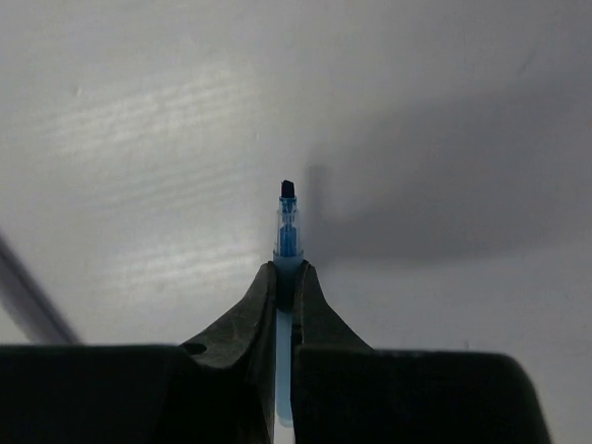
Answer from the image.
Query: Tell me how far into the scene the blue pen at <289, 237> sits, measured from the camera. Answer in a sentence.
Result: By my estimate, the blue pen at <289, 237> is 14.2 centimeters from the camera.
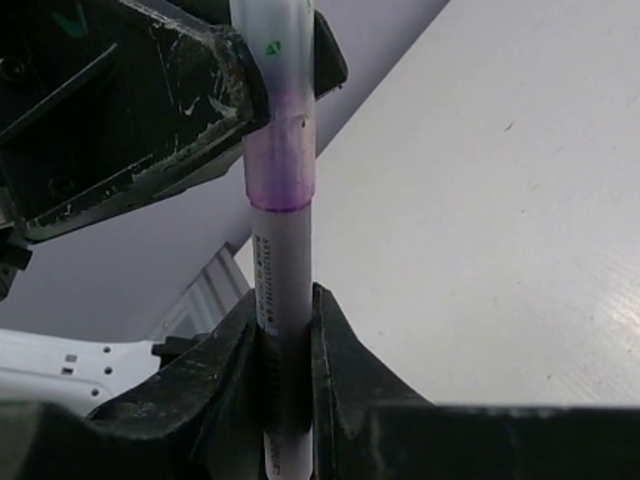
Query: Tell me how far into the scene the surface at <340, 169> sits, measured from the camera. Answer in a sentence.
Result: By my estimate, the surface at <340, 169> is 69.3 centimeters from the camera.
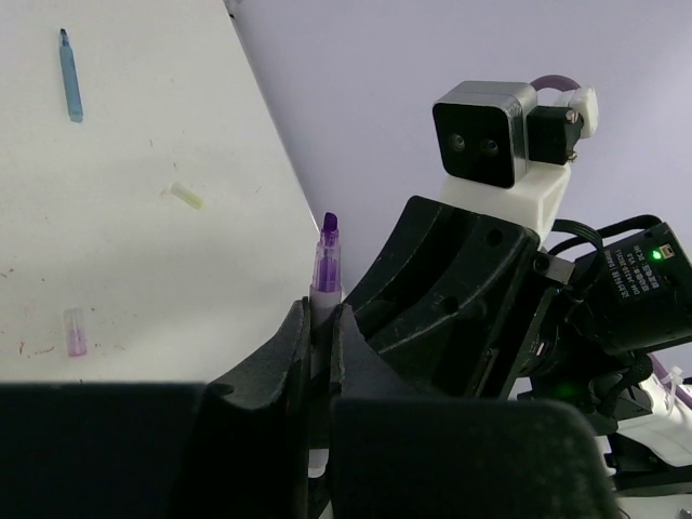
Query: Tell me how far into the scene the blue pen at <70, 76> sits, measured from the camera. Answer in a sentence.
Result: By my estimate, the blue pen at <70, 76> is 41.8 centimeters from the camera.
